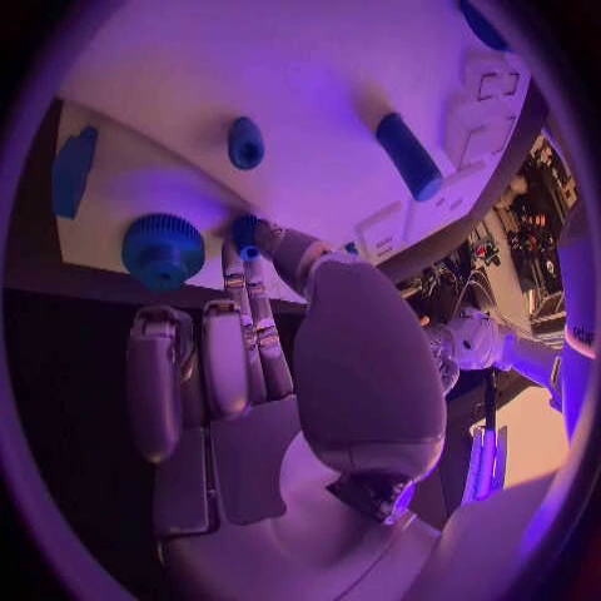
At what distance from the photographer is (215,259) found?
136mm

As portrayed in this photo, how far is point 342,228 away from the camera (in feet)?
0.531

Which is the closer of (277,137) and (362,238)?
(277,137)

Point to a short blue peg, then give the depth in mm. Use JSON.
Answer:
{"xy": [247, 142], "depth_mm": 47}

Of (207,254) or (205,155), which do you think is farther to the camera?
(207,254)

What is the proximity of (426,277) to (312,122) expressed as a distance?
5.313 feet

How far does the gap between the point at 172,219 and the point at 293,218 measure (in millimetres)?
85

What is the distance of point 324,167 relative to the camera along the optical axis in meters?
0.085

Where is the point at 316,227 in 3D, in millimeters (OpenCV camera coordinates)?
(17, -52, 145)

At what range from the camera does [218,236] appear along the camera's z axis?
0.111 meters

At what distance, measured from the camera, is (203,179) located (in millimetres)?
68

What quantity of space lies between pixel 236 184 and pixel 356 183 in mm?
80

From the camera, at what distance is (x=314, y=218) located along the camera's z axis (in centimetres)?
13.2

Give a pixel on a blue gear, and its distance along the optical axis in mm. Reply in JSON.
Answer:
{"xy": [164, 248], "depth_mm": 85}

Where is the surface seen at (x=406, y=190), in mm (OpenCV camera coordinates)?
(99, -79, 122)

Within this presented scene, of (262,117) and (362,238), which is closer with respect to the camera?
(262,117)

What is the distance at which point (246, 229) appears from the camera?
104mm

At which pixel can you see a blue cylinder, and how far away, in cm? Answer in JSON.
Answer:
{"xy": [410, 155], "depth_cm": 5.5}

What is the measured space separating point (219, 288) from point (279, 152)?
0.502 ft

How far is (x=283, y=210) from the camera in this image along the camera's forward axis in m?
0.111
